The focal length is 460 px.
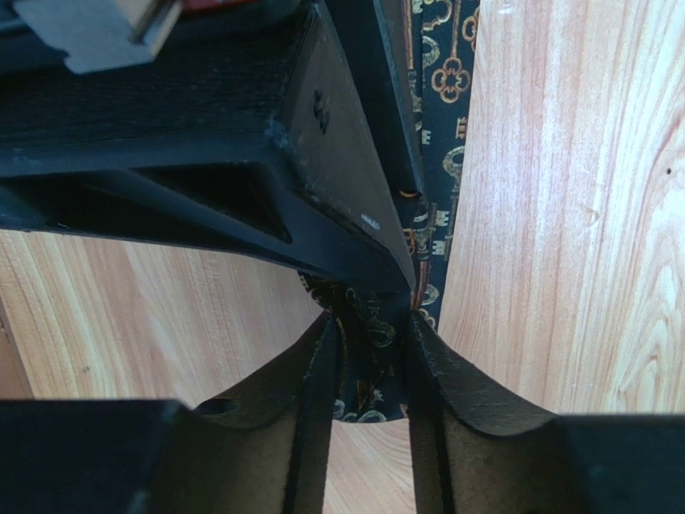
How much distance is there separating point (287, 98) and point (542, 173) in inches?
4.24

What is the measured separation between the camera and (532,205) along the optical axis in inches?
5.48

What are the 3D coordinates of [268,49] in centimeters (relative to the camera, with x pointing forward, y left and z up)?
(5.4, 0.8, 2.4)

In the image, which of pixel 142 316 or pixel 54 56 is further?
pixel 142 316

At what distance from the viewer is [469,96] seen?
127 millimetres

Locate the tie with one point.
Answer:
(442, 75)

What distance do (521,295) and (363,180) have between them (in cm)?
9.7

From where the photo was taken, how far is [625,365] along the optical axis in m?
0.158

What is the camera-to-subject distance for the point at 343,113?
0.067 metres

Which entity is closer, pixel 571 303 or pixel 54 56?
pixel 54 56

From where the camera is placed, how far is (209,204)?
0.075m

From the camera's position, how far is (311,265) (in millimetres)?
103

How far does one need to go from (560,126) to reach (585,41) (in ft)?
0.074

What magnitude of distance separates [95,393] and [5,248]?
0.062m

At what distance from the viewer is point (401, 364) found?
13.8 centimetres

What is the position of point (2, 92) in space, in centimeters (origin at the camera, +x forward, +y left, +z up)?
(6.4, 4.5, 2.2)

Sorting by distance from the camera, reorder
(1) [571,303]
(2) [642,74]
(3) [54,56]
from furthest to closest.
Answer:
1. (1) [571,303]
2. (2) [642,74]
3. (3) [54,56]

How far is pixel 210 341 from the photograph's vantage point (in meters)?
0.169
